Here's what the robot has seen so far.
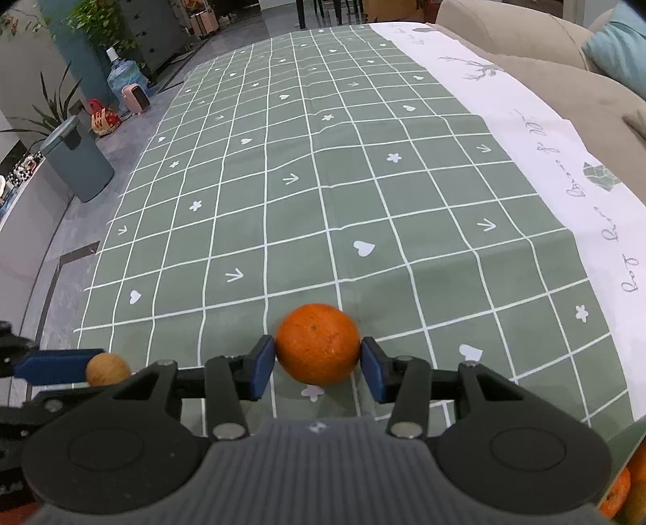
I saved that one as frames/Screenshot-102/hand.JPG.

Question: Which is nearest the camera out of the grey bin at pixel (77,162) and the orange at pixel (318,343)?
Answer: orange

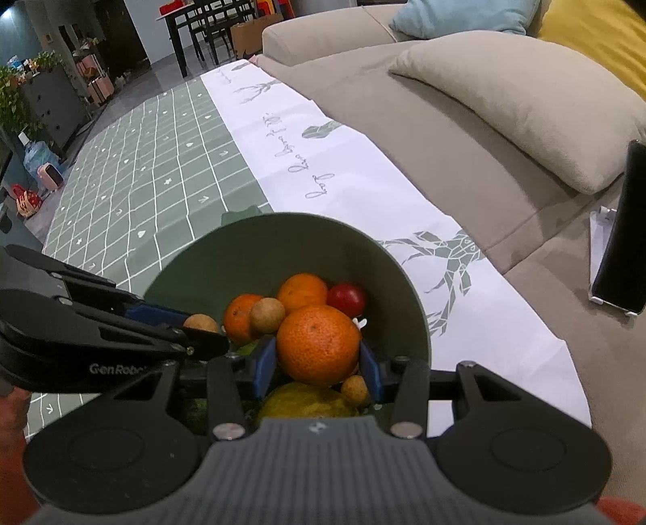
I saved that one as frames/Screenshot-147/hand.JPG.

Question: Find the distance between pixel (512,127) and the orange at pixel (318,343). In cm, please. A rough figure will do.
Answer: 36

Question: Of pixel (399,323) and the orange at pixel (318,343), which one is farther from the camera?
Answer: pixel (399,323)

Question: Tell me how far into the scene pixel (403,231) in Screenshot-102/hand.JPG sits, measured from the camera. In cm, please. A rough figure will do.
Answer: 22

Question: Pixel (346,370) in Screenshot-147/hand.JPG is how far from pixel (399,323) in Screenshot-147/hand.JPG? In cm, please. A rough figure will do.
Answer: 6

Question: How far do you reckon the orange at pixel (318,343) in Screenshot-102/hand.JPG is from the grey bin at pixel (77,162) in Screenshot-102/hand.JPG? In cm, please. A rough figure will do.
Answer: 150

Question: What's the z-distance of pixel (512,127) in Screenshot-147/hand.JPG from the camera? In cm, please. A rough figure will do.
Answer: 29

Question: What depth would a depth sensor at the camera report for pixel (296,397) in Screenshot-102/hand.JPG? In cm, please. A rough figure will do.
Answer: 17

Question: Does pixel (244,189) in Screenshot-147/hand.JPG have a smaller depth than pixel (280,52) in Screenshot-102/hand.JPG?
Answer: Yep.

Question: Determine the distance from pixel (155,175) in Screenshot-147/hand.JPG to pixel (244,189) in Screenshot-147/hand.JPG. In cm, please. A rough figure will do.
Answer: 21

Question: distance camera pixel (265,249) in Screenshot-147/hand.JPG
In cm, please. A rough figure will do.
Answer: 23

